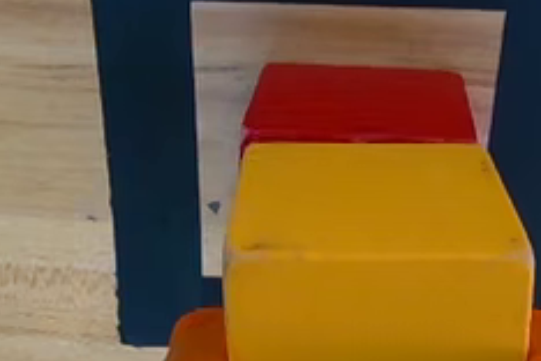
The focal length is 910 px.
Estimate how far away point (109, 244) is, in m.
0.207
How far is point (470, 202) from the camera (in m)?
0.129
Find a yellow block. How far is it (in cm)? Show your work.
Position in the image: (375, 260)
Edge pixels: (227, 321), (528, 321)
Size in pixels = 528 − 227 = 301 px
Real size ≈ 4.0 cm
Depth = focal length × real size ÷ size in pixels = 910 × 4.0 ÷ 301 = 12.1 cm
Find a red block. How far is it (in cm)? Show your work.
Position in the image: (304, 100)
Edge pixels: (249, 108), (466, 99)
Size in pixels = √((466 − 249)² + (108 − 99)²) = 217 px
Real size ≈ 4.0 cm
Depth = focal length × real size ÷ size in pixels = 910 × 4.0 ÷ 217 = 16.8 cm
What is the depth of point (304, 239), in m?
0.119
